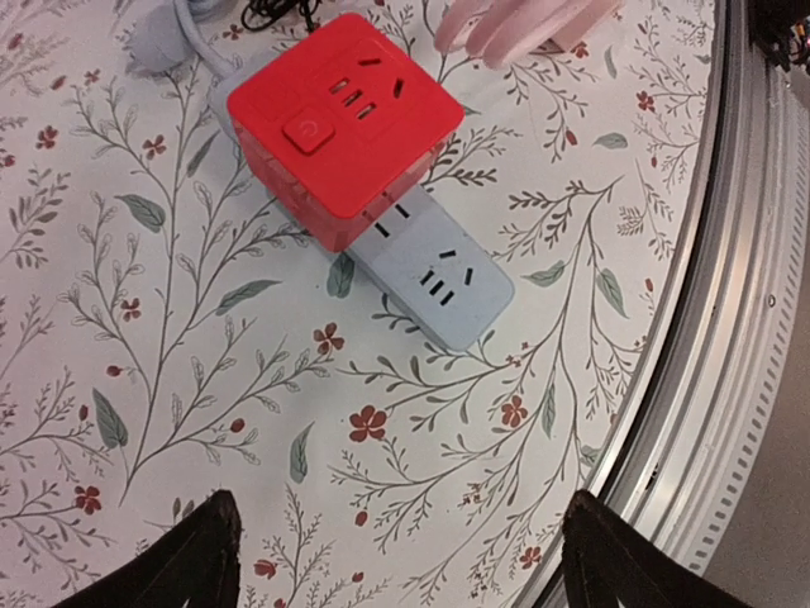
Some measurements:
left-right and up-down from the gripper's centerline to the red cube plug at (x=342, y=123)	2 cm to the left / 8 cm up
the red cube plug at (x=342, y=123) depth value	13 cm
